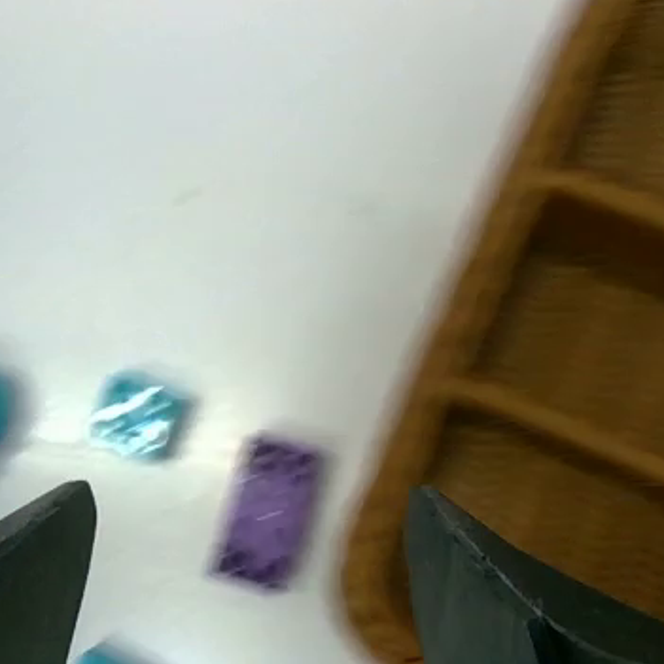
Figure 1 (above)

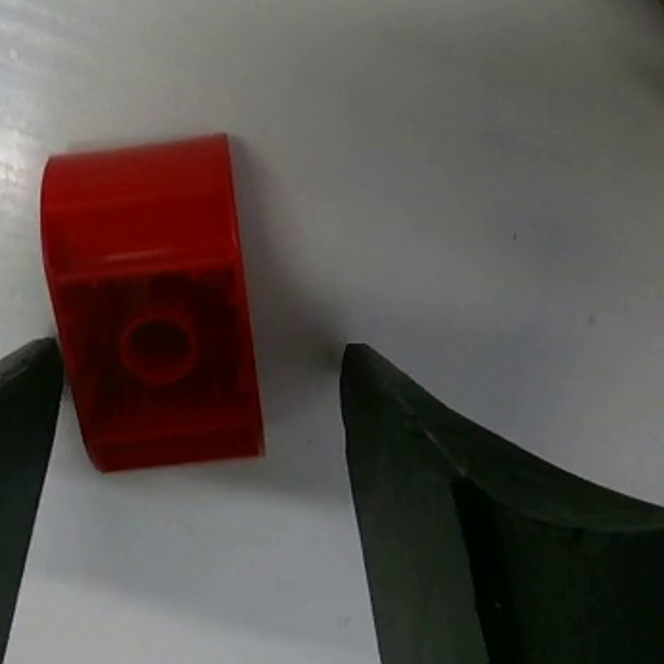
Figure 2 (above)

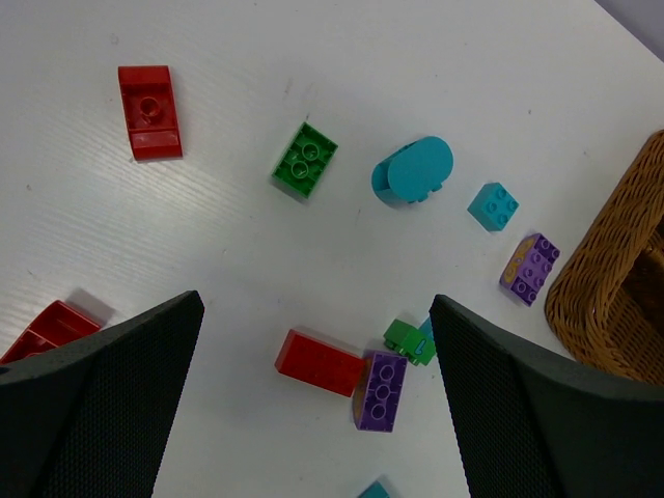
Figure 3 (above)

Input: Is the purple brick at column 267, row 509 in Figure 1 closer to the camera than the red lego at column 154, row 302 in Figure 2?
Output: no
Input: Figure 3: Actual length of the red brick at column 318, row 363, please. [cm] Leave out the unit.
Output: 6.6
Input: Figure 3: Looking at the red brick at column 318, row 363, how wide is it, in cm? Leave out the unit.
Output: 3.2
